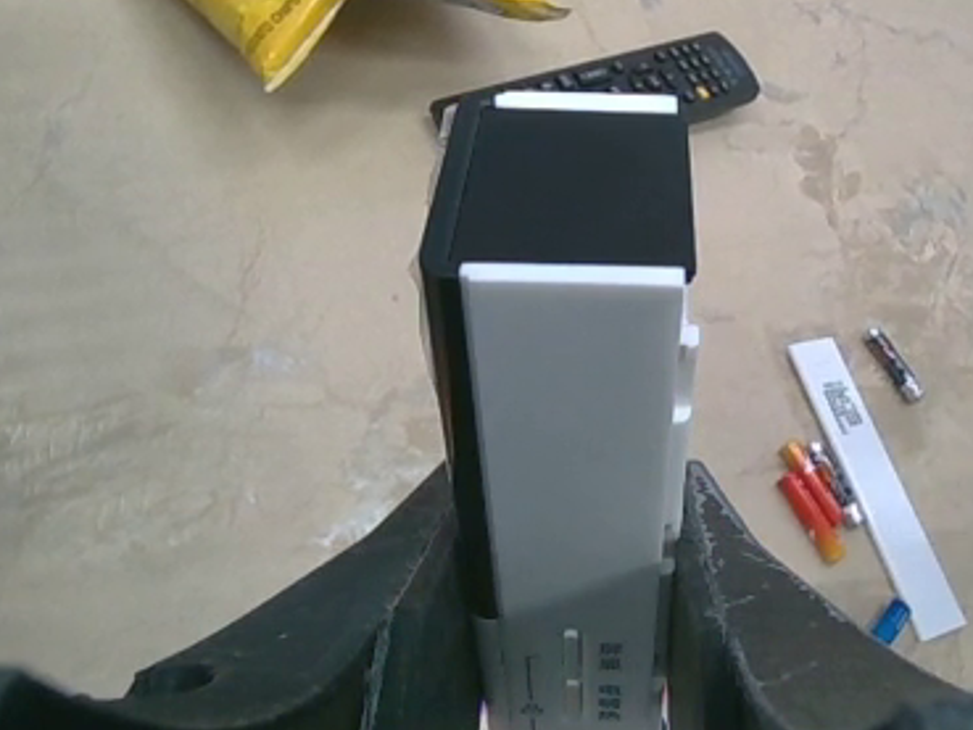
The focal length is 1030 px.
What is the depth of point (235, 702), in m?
0.066
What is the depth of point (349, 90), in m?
0.490
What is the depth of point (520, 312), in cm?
8.3
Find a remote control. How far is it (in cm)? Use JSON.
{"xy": [705, 72], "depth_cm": 56.0}
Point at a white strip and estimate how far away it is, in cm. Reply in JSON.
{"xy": [850, 436], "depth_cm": 49.4}
